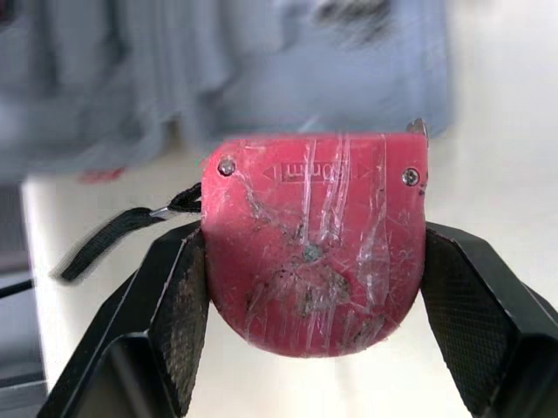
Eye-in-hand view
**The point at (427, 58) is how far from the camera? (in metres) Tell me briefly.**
The point at (427, 58) sits 0.157 m from the camera.

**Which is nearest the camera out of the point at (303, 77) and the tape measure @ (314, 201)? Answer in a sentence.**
Looking at the point at (303, 77) and the tape measure @ (314, 201), what sits nearer the lens is the tape measure @ (314, 201).

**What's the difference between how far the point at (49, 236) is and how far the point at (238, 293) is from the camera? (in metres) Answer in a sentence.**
The depth gap between the point at (238, 293) and the farther point at (49, 236) is 0.068 m.

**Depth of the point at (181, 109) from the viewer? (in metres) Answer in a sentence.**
From the lens, the point at (181, 109) is about 0.149 m away.

